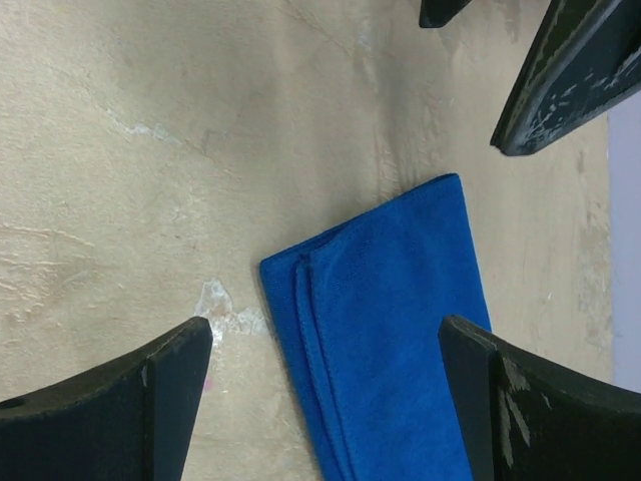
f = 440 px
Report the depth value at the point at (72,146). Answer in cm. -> 16cm
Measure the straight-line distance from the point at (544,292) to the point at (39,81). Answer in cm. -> 39cm
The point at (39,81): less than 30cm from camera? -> Yes
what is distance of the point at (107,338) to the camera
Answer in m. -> 0.17m
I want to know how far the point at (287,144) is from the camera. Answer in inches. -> 8in
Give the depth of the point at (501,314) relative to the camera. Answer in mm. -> 338mm
